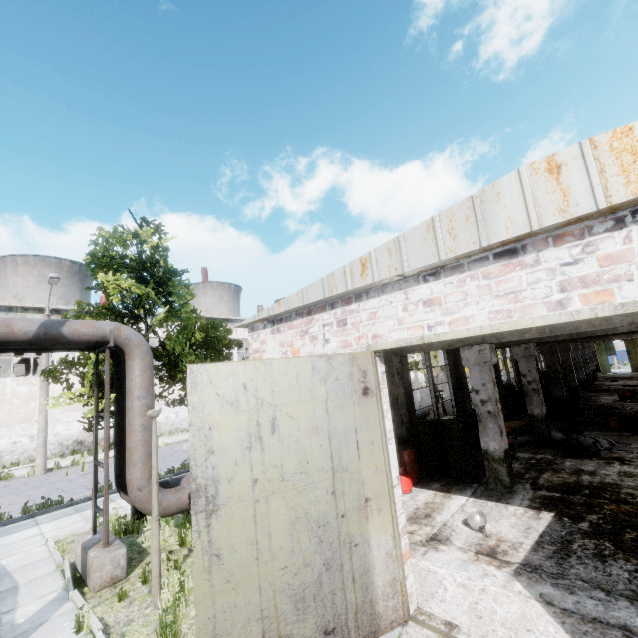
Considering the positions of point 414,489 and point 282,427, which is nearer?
point 282,427

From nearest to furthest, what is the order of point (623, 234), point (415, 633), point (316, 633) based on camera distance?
point (623, 234) < point (316, 633) < point (415, 633)

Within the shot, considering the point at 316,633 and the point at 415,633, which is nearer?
the point at 316,633

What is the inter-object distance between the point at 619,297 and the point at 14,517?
16671mm

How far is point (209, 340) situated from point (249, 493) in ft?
24.4

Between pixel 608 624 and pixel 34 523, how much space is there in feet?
46.4

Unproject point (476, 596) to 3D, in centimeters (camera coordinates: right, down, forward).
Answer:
(240, 425, 488)

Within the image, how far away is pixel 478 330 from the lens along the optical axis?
4.12 m

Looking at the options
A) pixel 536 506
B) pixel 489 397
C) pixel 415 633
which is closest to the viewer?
pixel 415 633

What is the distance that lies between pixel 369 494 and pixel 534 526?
4614mm

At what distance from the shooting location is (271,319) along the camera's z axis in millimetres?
7133

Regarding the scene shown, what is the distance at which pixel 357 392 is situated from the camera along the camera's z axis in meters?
4.91

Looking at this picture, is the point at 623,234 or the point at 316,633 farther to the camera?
the point at 316,633

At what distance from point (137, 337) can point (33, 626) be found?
207 inches

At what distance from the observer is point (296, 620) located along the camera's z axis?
3908mm

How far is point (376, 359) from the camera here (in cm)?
525

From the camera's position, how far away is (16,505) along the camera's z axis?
11930 mm

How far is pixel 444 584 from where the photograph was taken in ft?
17.1

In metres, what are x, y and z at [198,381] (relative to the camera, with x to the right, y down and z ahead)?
(-1.49, 0.77, 3.96)

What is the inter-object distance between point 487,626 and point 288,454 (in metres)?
3.58

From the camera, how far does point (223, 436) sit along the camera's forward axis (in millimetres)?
3959

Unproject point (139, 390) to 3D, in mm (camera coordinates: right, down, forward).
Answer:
(-4175, 1654, 7402)

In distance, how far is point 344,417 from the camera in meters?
4.73
